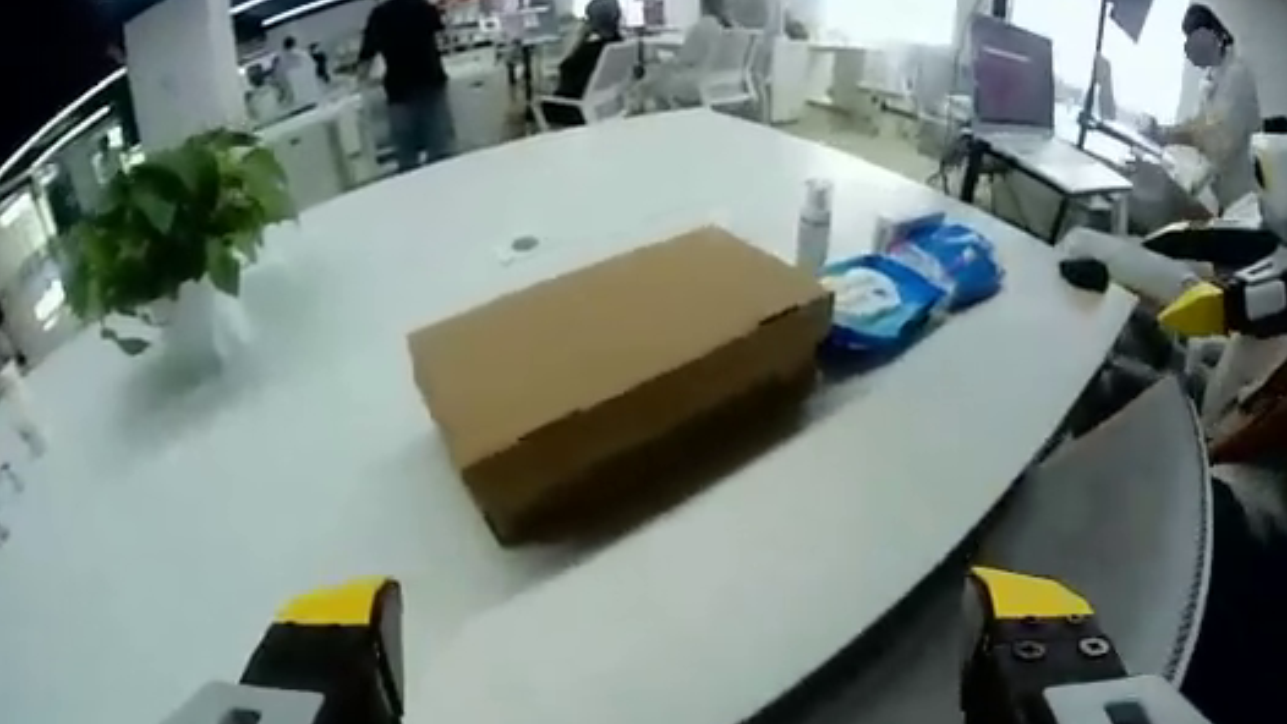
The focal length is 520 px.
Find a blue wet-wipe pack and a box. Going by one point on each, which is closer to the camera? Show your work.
Blue wet-wipe pack: pixel (935, 272), depth ≈ 53.0 cm
Box: pixel (598, 377), depth ≈ 31.9 cm
Comparison: 31.9 < 53.0
Answer: box
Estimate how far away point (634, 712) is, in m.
0.238
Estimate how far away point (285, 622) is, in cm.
6.9
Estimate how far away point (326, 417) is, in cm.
41.6
